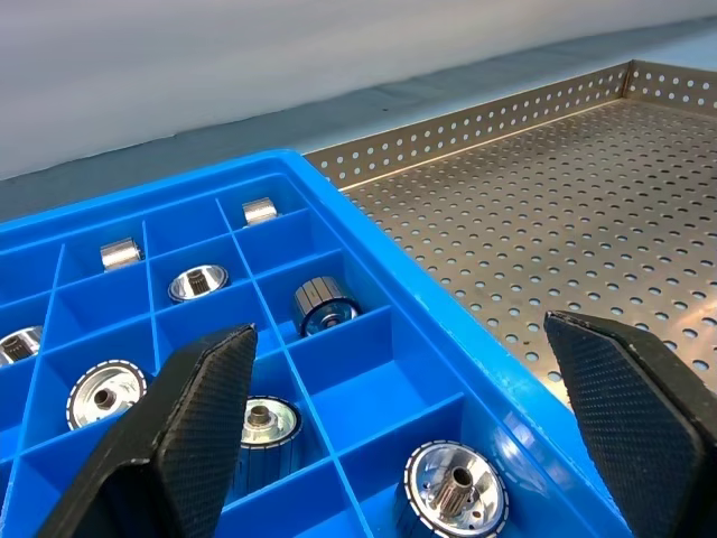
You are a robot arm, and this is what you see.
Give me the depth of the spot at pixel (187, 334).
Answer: Approx. 23.1 cm
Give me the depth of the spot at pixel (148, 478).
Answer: Approx. 6.0 cm
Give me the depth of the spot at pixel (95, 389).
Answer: Approx. 19.6 cm
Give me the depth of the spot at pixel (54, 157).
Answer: Approx. 53.3 cm
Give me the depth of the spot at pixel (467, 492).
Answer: Approx. 14.1 cm
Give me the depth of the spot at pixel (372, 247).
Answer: Approx. 21.5 cm
